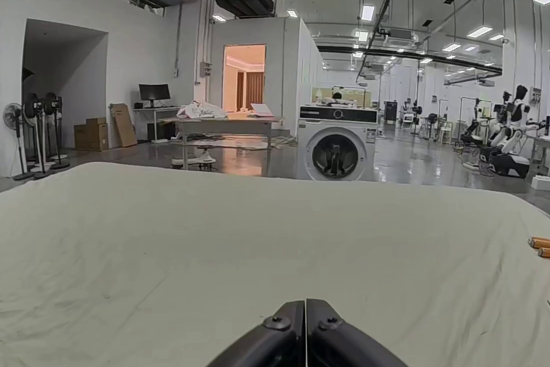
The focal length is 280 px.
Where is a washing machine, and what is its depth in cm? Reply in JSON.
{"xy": [336, 137], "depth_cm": 213.6}
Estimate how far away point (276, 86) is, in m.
6.82
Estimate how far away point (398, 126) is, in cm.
764.2
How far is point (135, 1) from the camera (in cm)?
484.2
